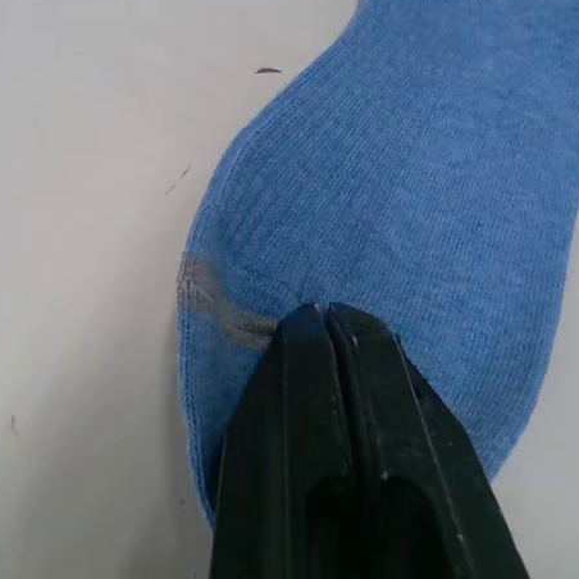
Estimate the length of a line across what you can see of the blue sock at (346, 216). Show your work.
Actual size ≈ 7.8 cm
Edge pixels: (217, 169), (561, 295)
Size in the image = √((561 - 217)² + (295 - 169)²) = 366 px
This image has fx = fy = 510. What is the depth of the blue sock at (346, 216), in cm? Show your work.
Depth = focal length × actual size / size in the image = 510 × 7.8 / 366 = 10.9 cm
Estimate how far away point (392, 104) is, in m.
0.124
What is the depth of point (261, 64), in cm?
14.4
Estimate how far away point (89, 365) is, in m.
0.095
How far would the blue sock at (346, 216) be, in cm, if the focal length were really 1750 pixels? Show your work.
Depth = focal length × actual size / size in the image = 1750 × 7.8 / 366 = 37.3 cm
